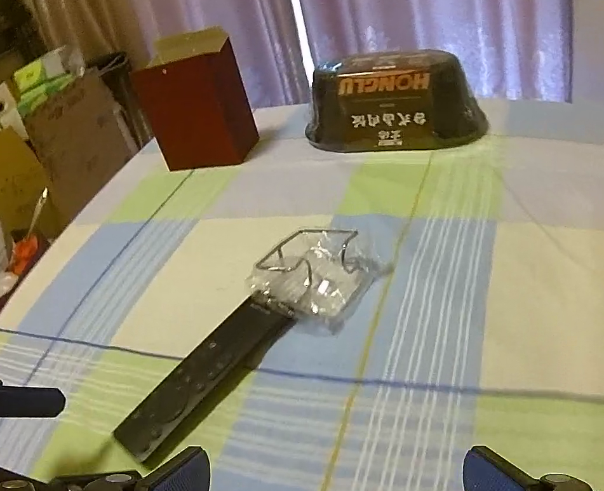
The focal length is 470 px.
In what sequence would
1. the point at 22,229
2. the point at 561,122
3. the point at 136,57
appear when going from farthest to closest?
the point at 136,57 → the point at 22,229 → the point at 561,122

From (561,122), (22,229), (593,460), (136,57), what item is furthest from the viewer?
(136,57)

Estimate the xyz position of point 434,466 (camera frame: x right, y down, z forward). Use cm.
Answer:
(7.0, 11.4, 22.3)

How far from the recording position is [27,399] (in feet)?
0.762

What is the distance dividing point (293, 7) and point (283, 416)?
4.491 feet

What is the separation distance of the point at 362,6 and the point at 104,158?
2.887ft

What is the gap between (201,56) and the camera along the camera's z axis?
47.9cm

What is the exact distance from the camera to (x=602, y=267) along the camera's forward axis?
307 mm

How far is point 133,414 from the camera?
28.5cm

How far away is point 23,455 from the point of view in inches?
11.46

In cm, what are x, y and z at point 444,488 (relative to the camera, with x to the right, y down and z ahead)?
(7.3, 12.2, 21.2)

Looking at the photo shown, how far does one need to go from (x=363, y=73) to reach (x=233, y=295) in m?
0.273

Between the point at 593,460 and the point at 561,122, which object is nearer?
the point at 593,460

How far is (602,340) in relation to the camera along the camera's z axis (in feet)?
0.844

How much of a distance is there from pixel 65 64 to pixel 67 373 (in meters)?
1.253

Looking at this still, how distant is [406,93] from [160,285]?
0.310 m

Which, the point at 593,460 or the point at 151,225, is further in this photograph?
the point at 151,225

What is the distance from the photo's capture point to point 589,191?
384 mm

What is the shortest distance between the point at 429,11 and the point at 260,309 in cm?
126.1

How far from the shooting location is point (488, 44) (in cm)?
124.8

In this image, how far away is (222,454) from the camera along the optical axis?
261mm

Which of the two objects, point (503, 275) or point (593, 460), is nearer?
point (593, 460)

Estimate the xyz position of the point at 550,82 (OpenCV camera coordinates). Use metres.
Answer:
(0.720, -0.525, 1.234)
